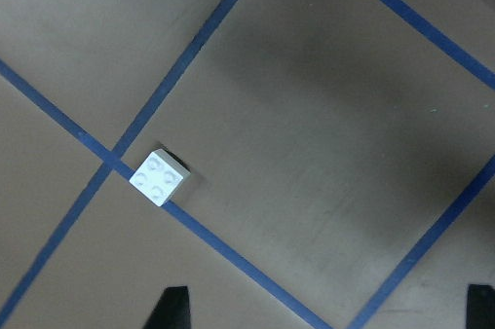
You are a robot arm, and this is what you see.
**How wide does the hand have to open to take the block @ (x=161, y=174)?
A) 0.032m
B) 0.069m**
A) 0.032m

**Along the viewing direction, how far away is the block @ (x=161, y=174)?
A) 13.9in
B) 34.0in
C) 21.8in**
A) 13.9in

